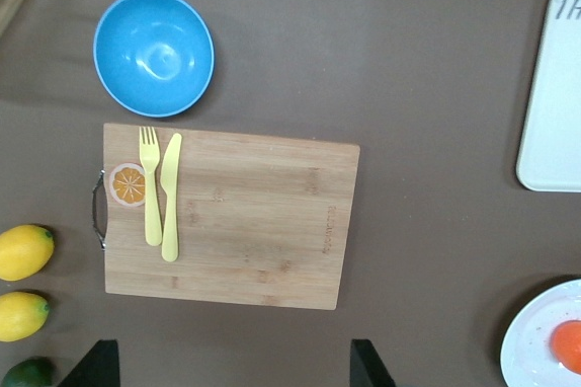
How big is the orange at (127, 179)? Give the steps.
True size ~ 5.6 cm
Endpoints: (127, 163), (127, 206)
Apparent size = 206 - 163 = 43 px
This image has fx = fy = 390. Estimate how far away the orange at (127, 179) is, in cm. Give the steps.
Distance from the camera = focal length * true size / apparent size = 390 * 5.6 / 43 = 50.8 cm
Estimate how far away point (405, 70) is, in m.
0.50
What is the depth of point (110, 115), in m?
0.51
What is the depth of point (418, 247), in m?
0.56
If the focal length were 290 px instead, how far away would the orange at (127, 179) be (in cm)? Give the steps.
Distance from the camera = focal length * true size / apparent size = 290 * 5.6 / 43 = 37.8 cm
